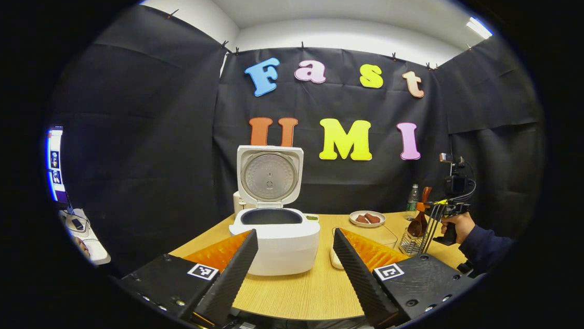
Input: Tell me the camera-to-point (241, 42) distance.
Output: Approximately 986 millimeters.
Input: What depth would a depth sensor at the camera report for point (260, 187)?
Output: Close to 569 millimeters.
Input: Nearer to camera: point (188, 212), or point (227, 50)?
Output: The nearer one is point (188, 212).
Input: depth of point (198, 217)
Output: 846 millimeters from the camera.
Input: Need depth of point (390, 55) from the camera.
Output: 849 millimeters from the camera.
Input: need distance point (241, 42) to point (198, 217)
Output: It comes to 1533 millimeters.
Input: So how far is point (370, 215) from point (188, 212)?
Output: I'd say 1001 millimeters.
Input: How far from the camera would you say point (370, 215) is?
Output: It's about 746 millimeters away.
